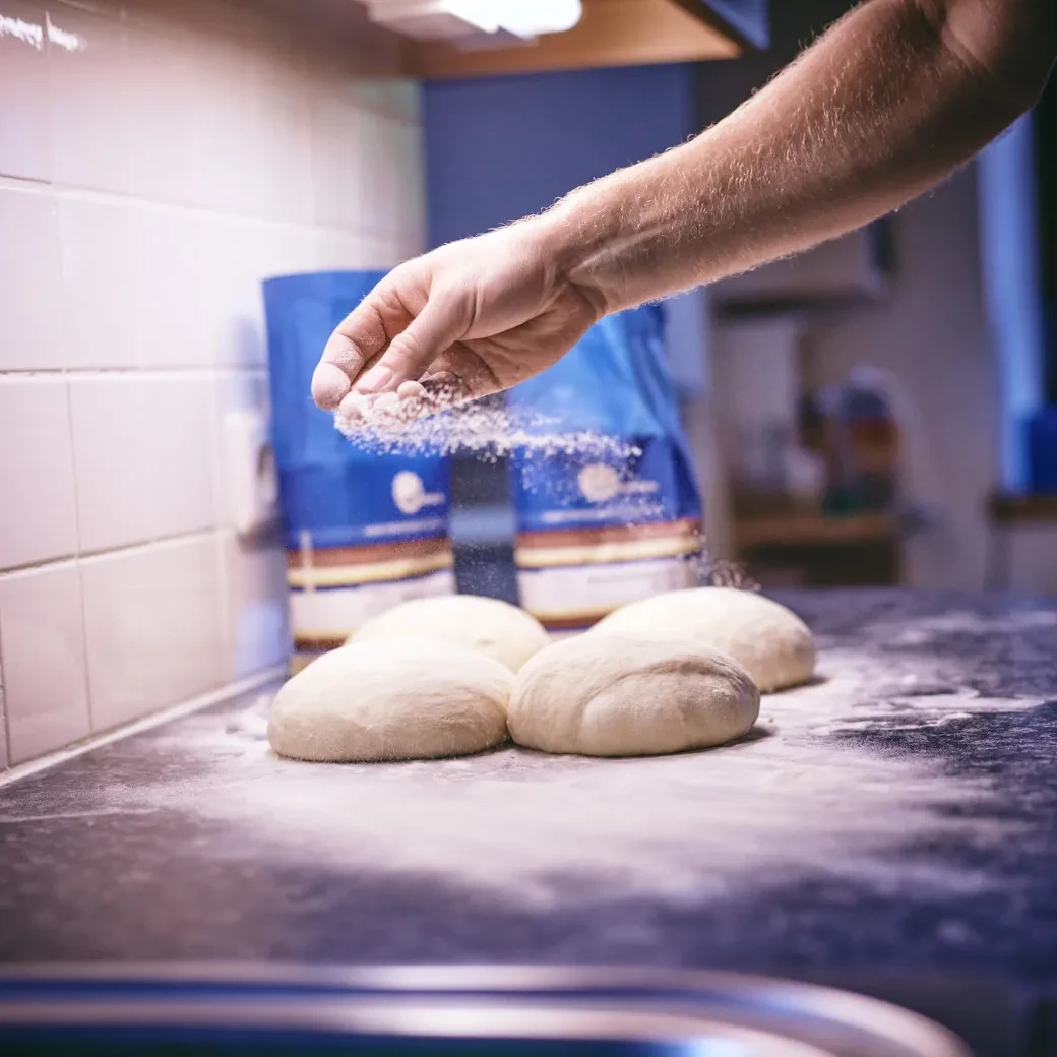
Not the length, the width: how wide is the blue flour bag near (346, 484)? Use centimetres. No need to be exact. 12
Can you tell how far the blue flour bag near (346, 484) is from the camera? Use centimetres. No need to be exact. 142
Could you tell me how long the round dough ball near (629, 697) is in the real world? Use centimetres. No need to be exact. 14
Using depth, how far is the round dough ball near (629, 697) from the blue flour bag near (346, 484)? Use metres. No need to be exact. 0.34
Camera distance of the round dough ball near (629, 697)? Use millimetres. 1169
